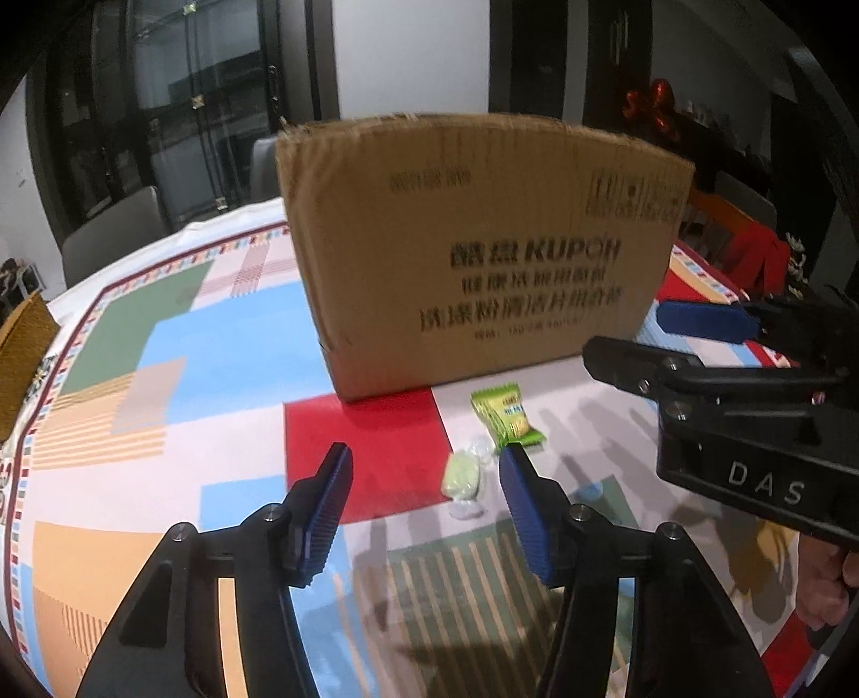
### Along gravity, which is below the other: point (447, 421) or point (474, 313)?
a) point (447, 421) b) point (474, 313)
a

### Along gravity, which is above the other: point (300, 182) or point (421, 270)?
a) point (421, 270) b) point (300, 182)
b

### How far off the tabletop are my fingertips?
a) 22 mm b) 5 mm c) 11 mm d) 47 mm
d

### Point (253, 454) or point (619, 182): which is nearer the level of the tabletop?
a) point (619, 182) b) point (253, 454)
b

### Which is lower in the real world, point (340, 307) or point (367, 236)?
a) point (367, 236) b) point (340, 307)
b

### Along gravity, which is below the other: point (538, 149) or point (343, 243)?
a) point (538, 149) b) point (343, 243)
b

